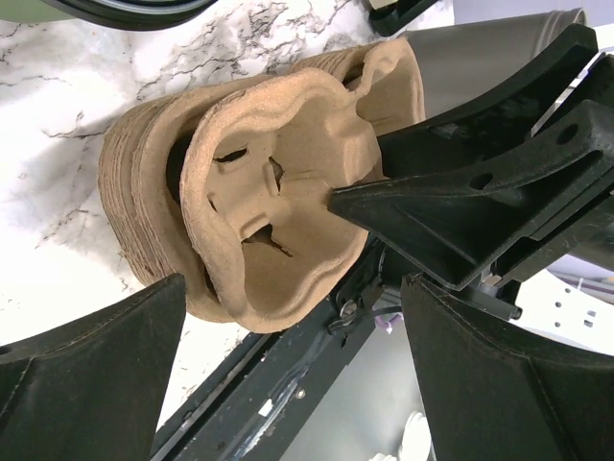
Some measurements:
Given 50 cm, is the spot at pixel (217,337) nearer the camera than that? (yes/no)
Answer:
Yes.
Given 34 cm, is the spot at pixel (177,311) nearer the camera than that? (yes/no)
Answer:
Yes.
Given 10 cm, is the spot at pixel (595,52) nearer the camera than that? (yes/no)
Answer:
No.
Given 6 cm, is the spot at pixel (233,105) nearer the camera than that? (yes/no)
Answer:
No.
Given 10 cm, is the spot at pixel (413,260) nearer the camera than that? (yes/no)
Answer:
No.
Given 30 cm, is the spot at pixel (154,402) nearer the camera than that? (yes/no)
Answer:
Yes.
